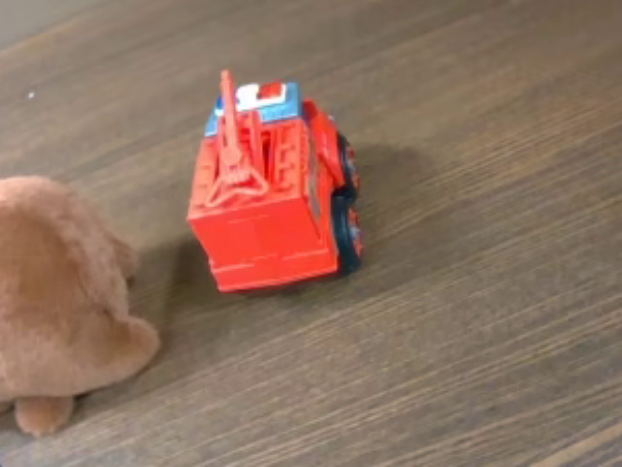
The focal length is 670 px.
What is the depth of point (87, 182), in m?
0.40
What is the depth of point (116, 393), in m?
0.29
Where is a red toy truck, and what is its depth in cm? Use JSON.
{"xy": [275, 222], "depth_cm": 24.9}
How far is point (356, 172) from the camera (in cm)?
34.1
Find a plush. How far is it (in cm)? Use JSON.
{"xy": [13, 333], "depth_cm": 24.2}
